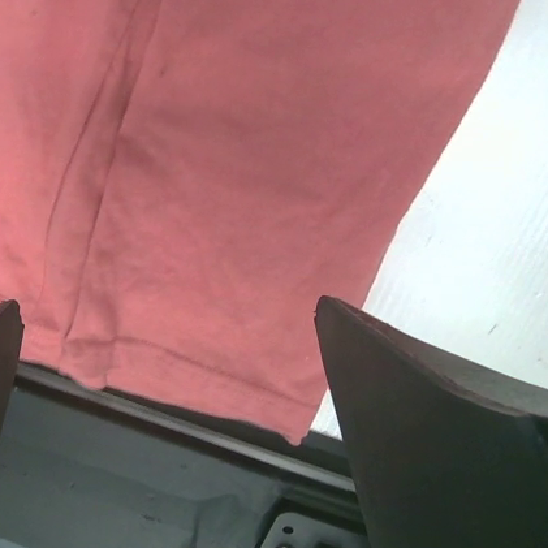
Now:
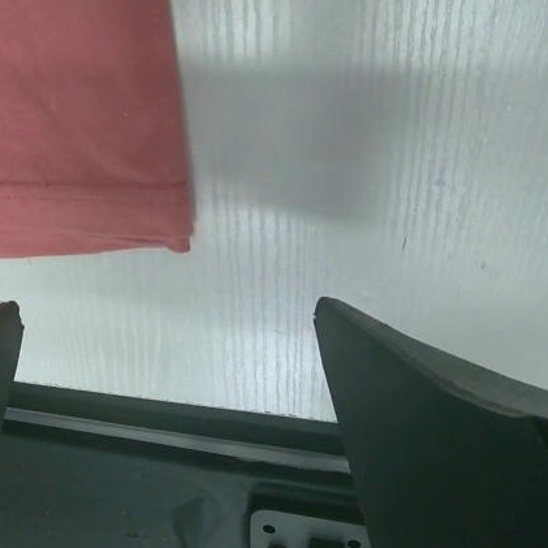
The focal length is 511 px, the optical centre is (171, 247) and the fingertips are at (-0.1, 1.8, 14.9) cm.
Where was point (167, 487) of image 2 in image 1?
[203, 480]
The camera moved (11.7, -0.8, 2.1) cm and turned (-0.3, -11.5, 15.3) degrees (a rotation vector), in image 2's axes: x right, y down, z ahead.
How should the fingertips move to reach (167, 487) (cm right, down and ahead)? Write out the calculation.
Same point in image 1: (203, 480)
Lens distortion: small
Without the rotation = (203, 480) rotated by (0.3, 11.5, -15.3) degrees = (371, 456)
Disparity in x = 371 - 167 = 204 px
Pixels from centre = 371 - 171 = 200 px
Depth = (focal length · move right - pixels from centre · move ahead) / disparity = (511 · 11.7 - 200 · 2.1) / 204 = (5978.7 - 420) / 204 = 5558.7 / 204 = 27.2 cm
Right of the camera ≈ -0.2 cm
Down from the camera ≈ 13.0 cm
Offset = (right, down, depth) - fingertips = (-0.2, 13.0, 27.2) - (-0.1, 1.8, 14.9) = (-0.1, 11.2, 12.3) cm
Would closing now pinch that exact spot? no
